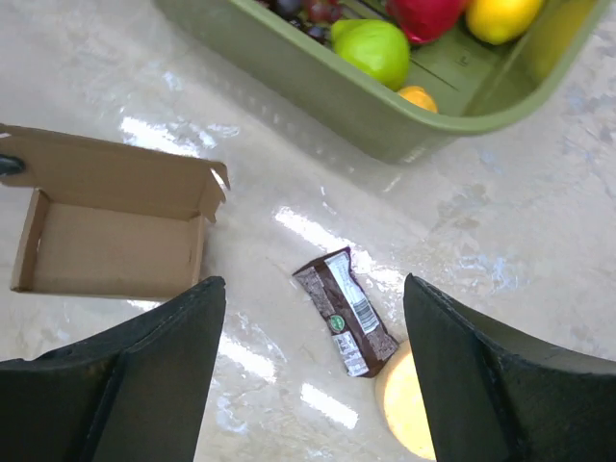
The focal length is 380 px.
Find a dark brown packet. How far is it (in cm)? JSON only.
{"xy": [328, 279], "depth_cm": 36.0}
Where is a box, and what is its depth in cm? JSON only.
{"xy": [114, 226], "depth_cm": 33.7}
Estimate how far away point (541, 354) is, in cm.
7.1
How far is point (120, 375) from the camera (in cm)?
7.0
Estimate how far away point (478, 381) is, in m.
0.08
